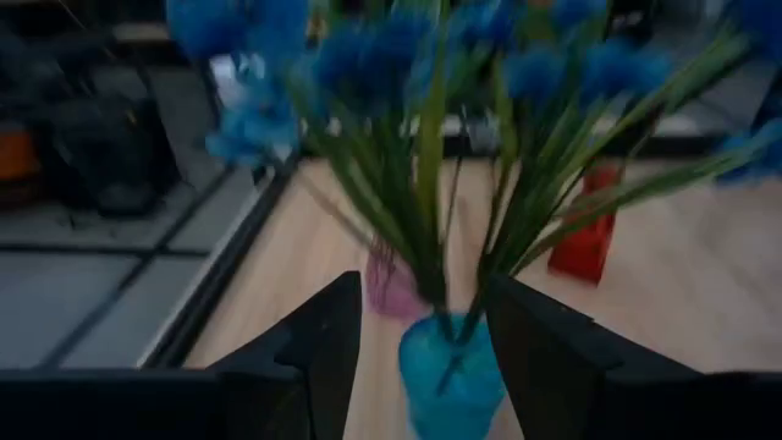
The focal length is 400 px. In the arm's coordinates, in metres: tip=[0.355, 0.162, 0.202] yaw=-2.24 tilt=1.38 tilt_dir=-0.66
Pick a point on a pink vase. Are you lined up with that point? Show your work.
Pink vase: at (392, 298)
Going straight down, the gripper lands: below the picture
Gap right in the picture ≈ -0.022 m
Gap up in the picture ≈ 0.194 m
Picture right, in the arm's axes = (cos(yaw), sin(yaw)) = (cos(-2.24), sin(-2.24)) = (-0.620, -0.784)
Picture up, in the arm's axes = (-sin(yaw), cos(yaw)) = (0.784, -0.620)
Move = gap right * picture right + gap up * picture up = -0.022 * (-0.620, -0.784) + 0.194 * (0.784, -0.620) = (0.166, -0.103) m
Target = tip + move = (0.355, 0.162) + (0.166, -0.103) = (0.521, 0.059) m
Length of the move = sqrt(0.166^2 + (-0.103)^2) = 0.195 m
Lined up (within 0.02 m)? 0.195 >= 0.02, so no
